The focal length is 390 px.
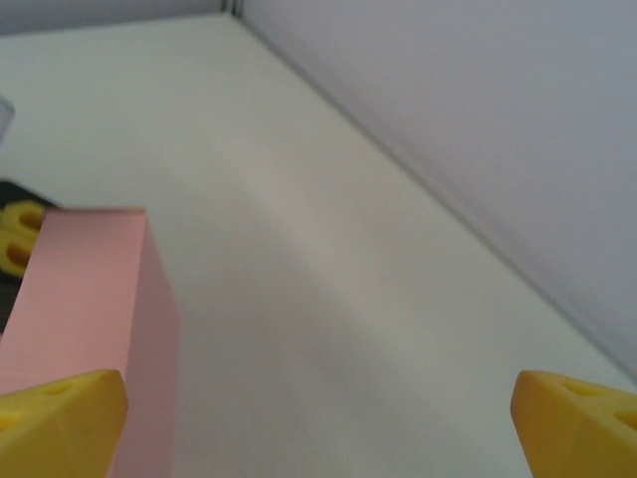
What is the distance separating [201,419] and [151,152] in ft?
1.082

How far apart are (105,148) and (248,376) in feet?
1.090

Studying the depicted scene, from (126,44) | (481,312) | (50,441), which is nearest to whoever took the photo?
(50,441)

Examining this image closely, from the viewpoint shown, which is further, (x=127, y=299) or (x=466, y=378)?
(x=466, y=378)

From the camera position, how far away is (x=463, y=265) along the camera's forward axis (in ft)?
1.699

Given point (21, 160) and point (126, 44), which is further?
point (126, 44)

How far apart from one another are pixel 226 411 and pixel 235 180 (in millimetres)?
280

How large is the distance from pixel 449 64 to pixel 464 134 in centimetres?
9.8

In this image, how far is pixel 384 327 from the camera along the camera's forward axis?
430 mm

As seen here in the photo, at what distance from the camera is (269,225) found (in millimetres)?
473

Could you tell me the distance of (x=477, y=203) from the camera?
1.919 feet

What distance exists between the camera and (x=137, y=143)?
49.5 centimetres

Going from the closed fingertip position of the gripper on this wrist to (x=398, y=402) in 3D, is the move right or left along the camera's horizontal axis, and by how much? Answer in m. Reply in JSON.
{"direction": "right", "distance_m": 0.077}

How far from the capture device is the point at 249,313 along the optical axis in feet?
1.307

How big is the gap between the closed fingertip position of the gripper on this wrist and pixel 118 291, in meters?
0.107

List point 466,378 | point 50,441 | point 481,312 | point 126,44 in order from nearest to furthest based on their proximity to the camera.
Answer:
1. point 50,441
2. point 466,378
3. point 481,312
4. point 126,44

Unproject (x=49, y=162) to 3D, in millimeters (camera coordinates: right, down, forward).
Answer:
(-312, -87, 443)

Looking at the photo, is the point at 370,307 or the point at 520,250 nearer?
the point at 370,307

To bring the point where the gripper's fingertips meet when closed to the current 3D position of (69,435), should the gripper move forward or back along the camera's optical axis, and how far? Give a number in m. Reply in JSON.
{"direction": "back", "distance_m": 0.020}

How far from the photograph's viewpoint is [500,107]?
1.637 feet

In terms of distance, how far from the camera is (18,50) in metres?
0.537

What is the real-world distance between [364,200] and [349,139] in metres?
0.128

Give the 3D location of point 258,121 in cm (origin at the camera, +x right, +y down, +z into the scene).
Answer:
(-9.3, -17.5, 58.4)

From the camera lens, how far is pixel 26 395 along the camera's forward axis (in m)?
0.076

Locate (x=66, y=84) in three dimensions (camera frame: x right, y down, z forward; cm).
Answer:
(-34.6, -21.0, 52.4)

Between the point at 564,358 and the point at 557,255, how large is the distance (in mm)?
139

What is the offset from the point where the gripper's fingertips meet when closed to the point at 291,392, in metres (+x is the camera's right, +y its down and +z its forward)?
(-0.028, 0.108, 0.269)
